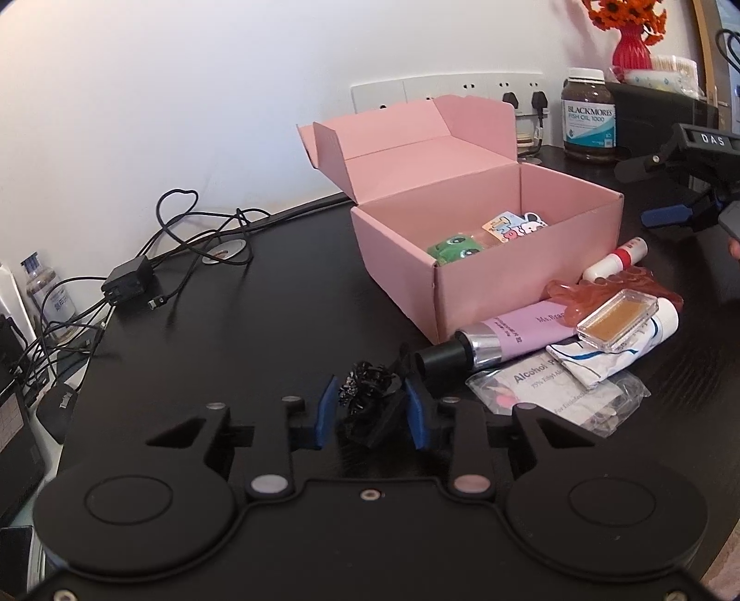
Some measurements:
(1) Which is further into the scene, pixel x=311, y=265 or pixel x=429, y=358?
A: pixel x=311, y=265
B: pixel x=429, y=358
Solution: A
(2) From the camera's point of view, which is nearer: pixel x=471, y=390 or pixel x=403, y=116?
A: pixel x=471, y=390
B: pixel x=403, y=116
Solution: A
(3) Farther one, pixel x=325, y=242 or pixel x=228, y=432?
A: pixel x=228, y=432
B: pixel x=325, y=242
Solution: B
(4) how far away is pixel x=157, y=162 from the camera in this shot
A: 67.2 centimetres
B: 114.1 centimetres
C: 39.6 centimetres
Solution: C
